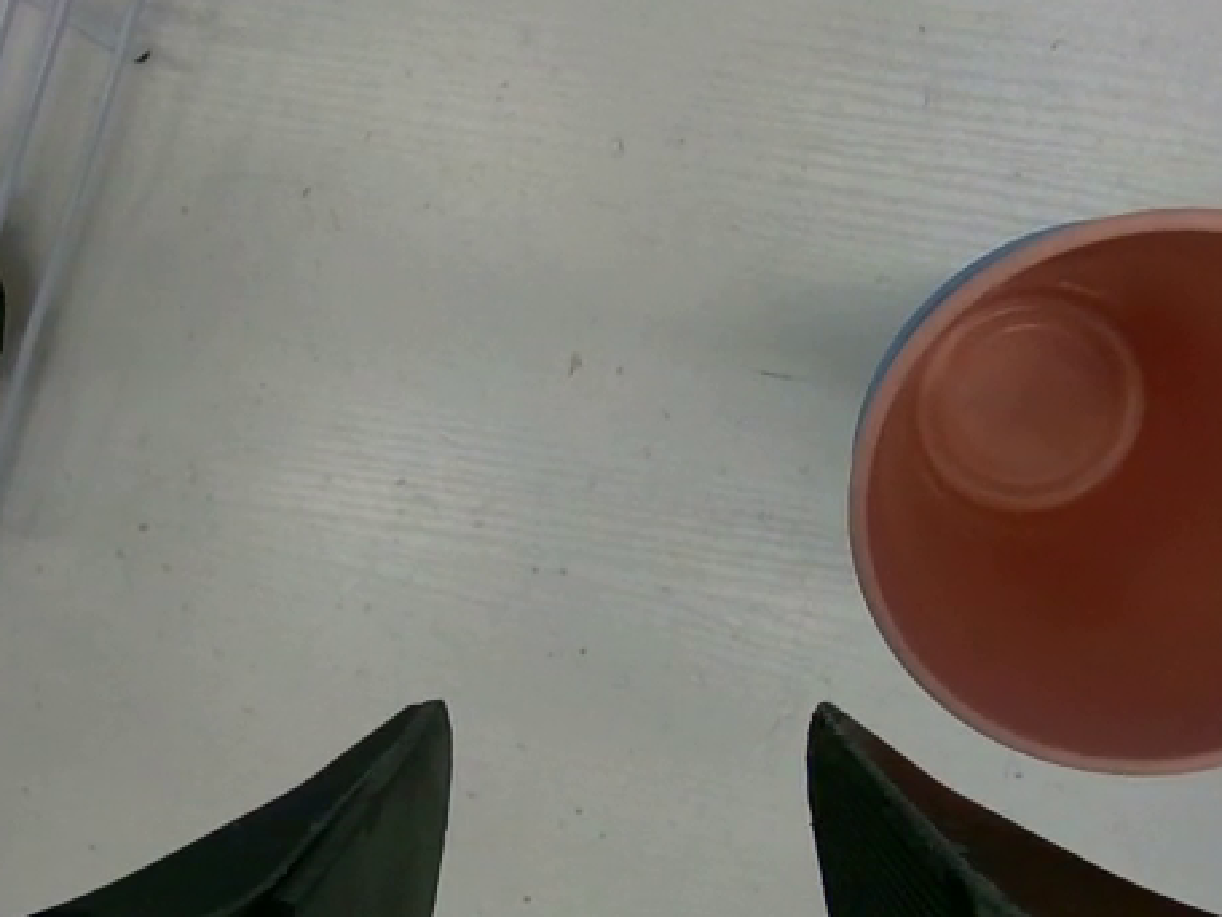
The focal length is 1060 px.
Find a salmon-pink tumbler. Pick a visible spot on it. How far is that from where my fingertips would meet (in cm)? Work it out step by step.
Where the fingertips would meet: pixel (619, 685), depth ≈ 14.9 cm
Salmon-pink tumbler: pixel (1159, 454), depth ≈ 25.7 cm
Ahead = object depth - fingertip depth = 25.7 - 14.9 = 10.8 cm
Right of the fingertips ≈ 13.1 cm
Down from the fingertips ≈ -4.3 cm
Distance = sqrt(ahead^2 + right^2 + down^2) = sqrt(10.8^2 + 13.1^2 + (-4.3)^2) = 17.5 cm
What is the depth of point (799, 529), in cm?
33.0
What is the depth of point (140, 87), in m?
0.332
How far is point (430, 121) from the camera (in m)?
0.318
